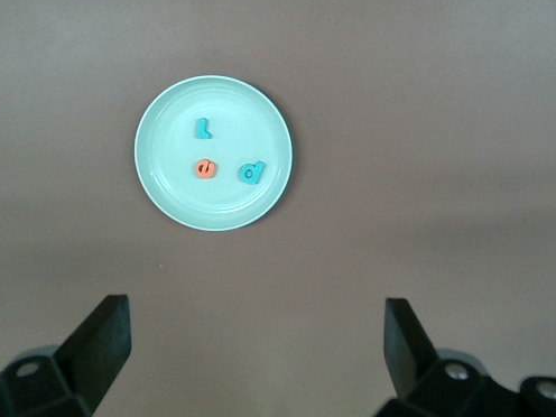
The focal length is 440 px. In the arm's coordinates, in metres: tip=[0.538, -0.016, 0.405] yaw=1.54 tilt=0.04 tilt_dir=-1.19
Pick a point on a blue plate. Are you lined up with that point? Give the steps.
Blue plate: at (215, 119)
Where the gripper would land: (288, 157)
Offset right in the image ≈ -0.094 m
Offset up in the image ≈ 0.047 m
Image right, in the arm's axes = (cos(yaw), sin(yaw)) = (cos(1.54), sin(1.54)) = (0.031, 1.000)
Image up, in the arm's axes = (-sin(yaw), cos(yaw)) = (-1.000, 0.031)
Move = offset right × image right + offset up × image up = -0.094 × (0.031, 1.000) + 0.047 × (-1.000, 0.031) = (-0.050, -0.093) m
Goal = tip + move = (0.538, -0.016) + (-0.050, -0.093) = (0.488, -0.109) m
Length of the move = √((-0.050)² + (-0.093)²) = 0.106 m
Lined up (within 0.02 m)? 0.106 ≥ 0.02, so no
